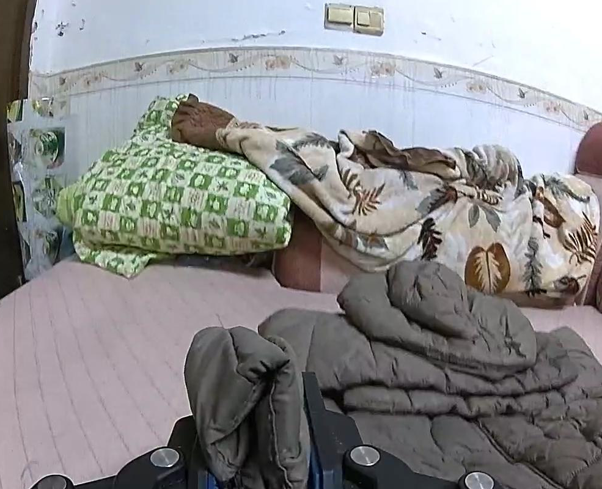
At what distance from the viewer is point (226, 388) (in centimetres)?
8.2

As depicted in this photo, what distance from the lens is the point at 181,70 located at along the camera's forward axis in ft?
3.287

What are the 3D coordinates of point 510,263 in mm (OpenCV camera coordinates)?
(468, 31, 749)

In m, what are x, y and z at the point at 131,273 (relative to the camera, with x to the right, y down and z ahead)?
(-0.344, 0.054, 0.713)

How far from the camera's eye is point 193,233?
723 mm

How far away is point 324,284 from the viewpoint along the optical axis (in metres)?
0.807

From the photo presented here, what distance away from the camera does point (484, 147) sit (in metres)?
0.936

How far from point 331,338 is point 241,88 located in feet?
2.783

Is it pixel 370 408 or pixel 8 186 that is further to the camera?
pixel 8 186

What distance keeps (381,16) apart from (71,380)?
115.8cm

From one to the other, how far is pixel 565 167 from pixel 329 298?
97.2 cm

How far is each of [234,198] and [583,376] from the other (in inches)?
25.44

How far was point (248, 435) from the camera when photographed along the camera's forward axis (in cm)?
7.9

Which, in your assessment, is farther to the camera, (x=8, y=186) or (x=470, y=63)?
(x=470, y=63)

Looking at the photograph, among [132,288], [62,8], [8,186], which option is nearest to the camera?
[132,288]

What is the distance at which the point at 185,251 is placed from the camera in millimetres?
762

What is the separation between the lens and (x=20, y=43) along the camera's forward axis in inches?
32.59

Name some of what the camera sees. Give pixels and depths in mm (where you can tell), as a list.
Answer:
- pink quilted seat (54, 355): 423 mm
- leaf-print blanket (420, 202): 807 mm
- green checked quilt (176, 196): 714 mm
- grey-brown quilted jacket (481, 398)
